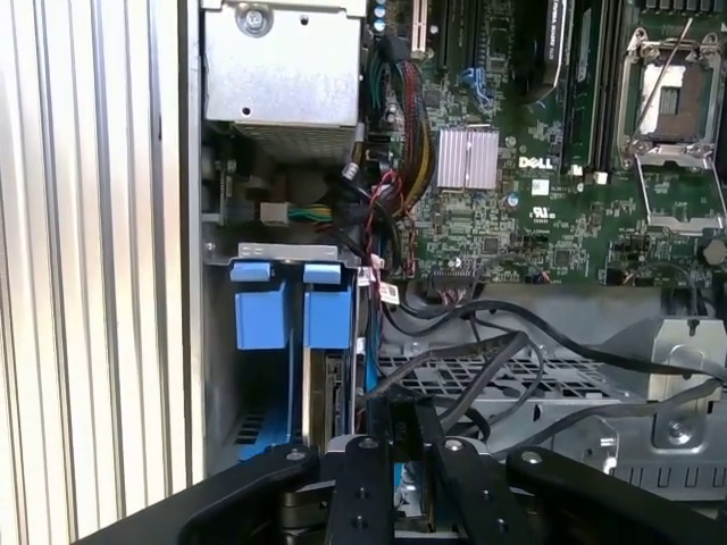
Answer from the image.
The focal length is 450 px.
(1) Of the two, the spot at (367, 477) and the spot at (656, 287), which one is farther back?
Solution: The spot at (656, 287)
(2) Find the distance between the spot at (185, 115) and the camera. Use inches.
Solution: 7 inches
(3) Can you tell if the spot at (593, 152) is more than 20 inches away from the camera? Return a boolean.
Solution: False
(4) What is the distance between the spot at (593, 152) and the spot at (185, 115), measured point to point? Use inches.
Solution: 11 inches
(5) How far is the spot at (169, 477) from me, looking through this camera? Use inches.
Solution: 14 inches
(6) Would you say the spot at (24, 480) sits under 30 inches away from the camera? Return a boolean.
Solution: True
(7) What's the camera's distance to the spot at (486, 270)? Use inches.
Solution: 14 inches
